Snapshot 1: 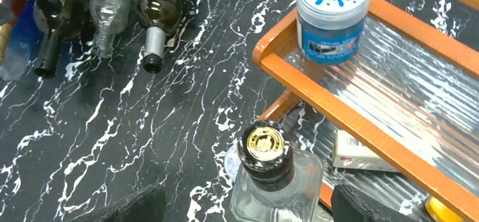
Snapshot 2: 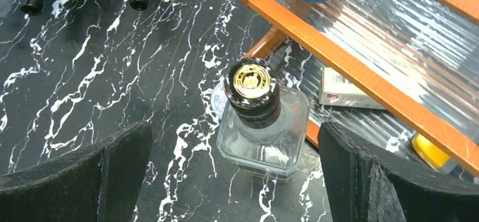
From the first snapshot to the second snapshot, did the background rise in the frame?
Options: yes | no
yes
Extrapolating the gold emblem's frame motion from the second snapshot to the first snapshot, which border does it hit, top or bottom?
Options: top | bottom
bottom
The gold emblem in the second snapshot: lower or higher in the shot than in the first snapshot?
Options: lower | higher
higher
